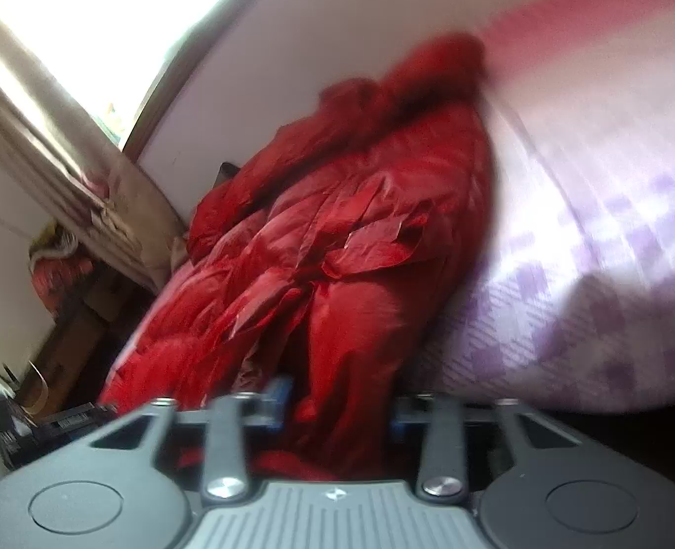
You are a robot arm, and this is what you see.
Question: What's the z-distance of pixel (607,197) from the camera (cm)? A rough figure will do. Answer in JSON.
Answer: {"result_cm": 14}

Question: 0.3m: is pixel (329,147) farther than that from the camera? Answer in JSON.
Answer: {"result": true}

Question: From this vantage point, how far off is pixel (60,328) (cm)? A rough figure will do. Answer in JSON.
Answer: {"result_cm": 107}

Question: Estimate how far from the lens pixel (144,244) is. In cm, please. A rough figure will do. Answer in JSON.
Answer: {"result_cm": 104}

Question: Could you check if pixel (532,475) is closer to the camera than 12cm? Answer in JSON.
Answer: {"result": true}

